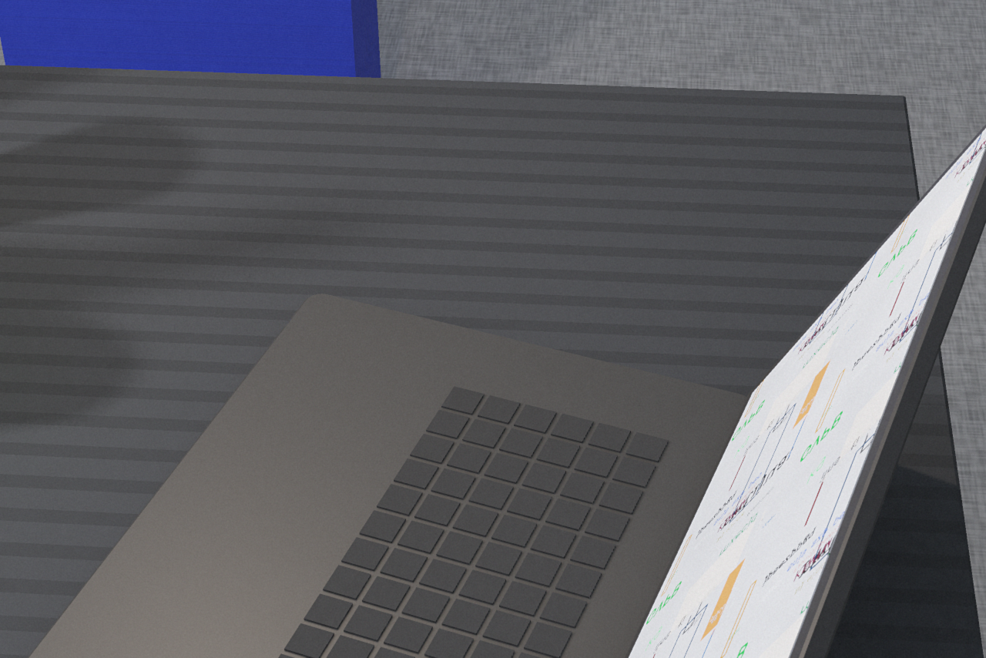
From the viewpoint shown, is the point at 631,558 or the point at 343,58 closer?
the point at 631,558

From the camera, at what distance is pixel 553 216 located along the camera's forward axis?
1.14 metres

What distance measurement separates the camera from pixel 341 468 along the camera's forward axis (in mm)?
956

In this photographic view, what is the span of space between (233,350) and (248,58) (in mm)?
1503

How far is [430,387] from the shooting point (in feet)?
3.29

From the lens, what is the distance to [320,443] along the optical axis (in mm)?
970

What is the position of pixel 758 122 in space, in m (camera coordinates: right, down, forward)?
(0.158, -0.123, 1.209)

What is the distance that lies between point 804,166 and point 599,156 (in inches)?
4.67

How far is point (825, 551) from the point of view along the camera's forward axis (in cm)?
64.8

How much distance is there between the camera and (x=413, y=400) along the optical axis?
0.99 metres

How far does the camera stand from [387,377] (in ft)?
3.31

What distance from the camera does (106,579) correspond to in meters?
0.90

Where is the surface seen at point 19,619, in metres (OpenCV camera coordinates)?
(-0.210, 0.129, 0.898)

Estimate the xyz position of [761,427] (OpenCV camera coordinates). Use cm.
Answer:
(11.9, 4.4, 89.9)

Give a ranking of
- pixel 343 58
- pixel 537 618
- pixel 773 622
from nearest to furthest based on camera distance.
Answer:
pixel 773 622 < pixel 537 618 < pixel 343 58

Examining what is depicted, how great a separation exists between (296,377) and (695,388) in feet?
0.65

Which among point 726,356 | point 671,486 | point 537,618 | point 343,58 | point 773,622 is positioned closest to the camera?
point 773,622

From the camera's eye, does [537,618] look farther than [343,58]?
No

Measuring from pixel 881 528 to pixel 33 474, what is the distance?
0.40 metres

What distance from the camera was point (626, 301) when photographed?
1074 mm

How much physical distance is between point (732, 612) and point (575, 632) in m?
0.16

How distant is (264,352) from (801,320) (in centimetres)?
27.9
